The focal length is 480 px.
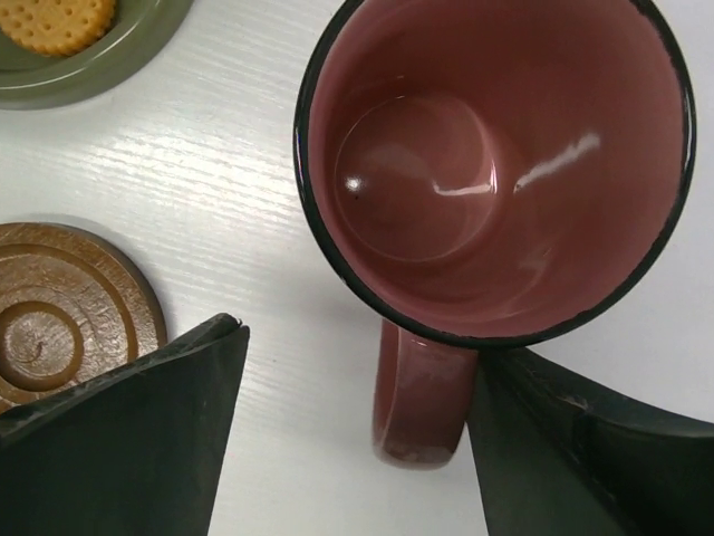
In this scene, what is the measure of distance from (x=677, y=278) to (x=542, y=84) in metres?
0.16

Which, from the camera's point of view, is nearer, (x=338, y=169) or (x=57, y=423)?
(x=57, y=423)

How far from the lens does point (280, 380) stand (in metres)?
0.22

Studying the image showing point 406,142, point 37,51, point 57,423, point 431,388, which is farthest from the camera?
point 37,51

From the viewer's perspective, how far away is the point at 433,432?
0.359 feet

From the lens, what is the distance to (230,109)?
0.688 ft

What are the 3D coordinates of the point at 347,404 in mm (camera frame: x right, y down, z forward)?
(-4, 64, 226)

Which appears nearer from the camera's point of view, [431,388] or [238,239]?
[431,388]

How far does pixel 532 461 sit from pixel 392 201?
0.11 metres

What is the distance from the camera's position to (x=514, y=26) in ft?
0.38

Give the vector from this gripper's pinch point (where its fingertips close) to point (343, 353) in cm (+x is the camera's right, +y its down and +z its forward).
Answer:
(-0.4, 2.2, 7.4)

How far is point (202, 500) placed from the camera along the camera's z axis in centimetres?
11.5

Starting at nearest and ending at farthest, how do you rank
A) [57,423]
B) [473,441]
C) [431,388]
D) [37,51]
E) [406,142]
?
[57,423], [431,388], [473,441], [406,142], [37,51]

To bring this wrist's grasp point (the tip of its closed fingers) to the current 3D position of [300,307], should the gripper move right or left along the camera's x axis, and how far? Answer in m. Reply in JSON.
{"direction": "left", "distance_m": 0.023}

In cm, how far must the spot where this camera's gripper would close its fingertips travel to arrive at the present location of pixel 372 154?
6.5

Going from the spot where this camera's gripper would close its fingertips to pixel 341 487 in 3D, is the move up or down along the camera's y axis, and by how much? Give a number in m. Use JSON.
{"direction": "down", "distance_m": 0.088}

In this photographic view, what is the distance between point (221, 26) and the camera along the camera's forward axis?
206mm

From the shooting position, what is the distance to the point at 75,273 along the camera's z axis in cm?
20.5

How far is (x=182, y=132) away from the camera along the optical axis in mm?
210

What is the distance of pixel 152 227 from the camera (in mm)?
213

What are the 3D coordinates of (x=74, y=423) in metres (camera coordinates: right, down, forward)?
(-0.040, 0.022, 0.068)

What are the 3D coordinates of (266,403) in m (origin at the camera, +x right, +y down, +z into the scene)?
(-0.042, 0.063, 0.224)

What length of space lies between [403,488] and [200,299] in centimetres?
13.2

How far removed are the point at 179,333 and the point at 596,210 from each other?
179mm

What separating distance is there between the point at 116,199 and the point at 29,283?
2.03 inches

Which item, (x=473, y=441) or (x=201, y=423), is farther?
(x=473, y=441)

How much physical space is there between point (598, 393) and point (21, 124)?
239 mm
